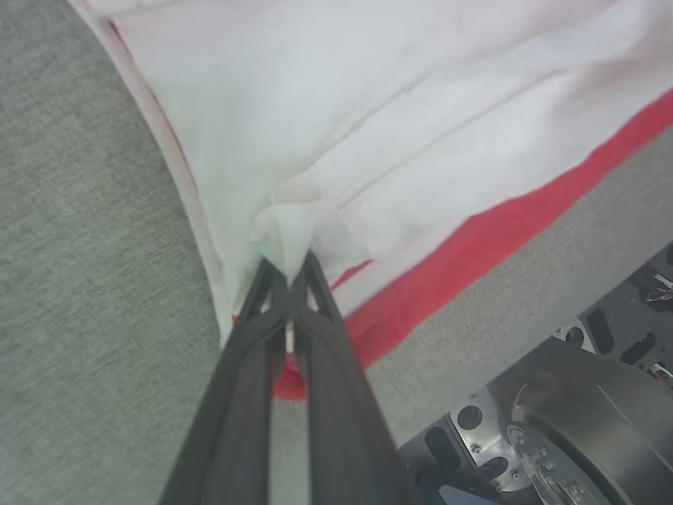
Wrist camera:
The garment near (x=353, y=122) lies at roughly 11.3 centimetres from the camera.
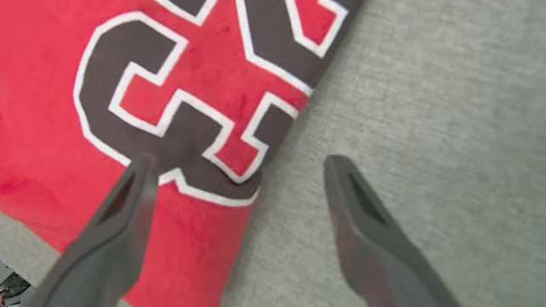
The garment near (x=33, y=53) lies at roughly 15.3 centimetres from the camera.
